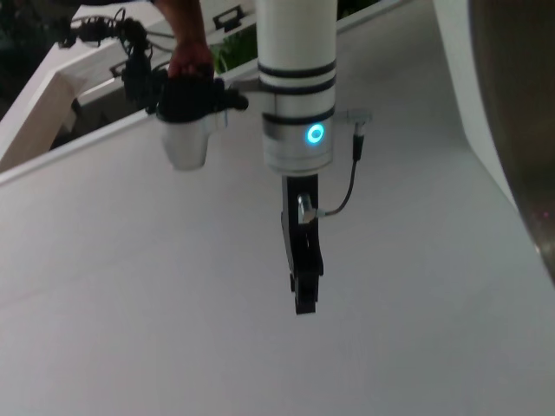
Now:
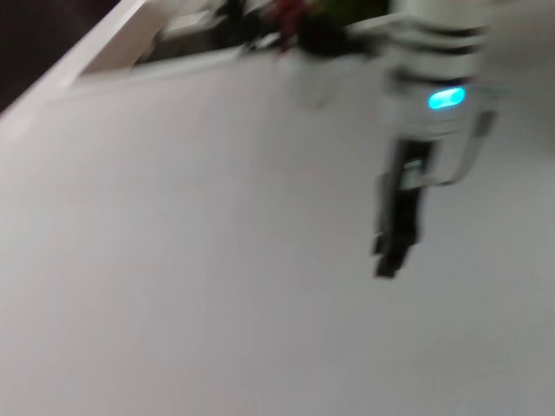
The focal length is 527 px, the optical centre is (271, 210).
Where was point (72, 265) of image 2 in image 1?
[17, 395]
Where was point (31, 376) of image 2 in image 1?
out of view
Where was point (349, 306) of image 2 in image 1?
[300, 349]
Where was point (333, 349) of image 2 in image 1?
[296, 398]
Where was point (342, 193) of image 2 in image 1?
[267, 239]
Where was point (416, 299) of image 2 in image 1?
[360, 321]
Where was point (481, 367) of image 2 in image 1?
[436, 369]
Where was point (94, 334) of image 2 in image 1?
out of view
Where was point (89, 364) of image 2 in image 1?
out of view
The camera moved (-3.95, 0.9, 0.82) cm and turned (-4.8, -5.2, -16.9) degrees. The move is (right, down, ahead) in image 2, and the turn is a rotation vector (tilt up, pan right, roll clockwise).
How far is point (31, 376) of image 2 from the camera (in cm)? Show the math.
Match in image 1: out of view, so can't triangulate
Depth by eye ≈ 60.4 cm
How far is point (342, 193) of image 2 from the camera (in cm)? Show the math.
Match in image 1: (267, 239)
Lens distortion: small
Without the rotation = (267, 239) rotated by (4.8, 5.2, 16.9) degrees = (312, 200)
Shift in x = 312 − 342 = -30 px
Pixels from centre = 312 − 271 = 41 px
Depth = (focal length × move right − pixels from centre × move ahead) / shift = (527 × (-3.95) − 41 × 0.82) / (-30) = (-2081.65 − 33.62) / (-30) = -2115.27 / (-30) = 70.5 cm
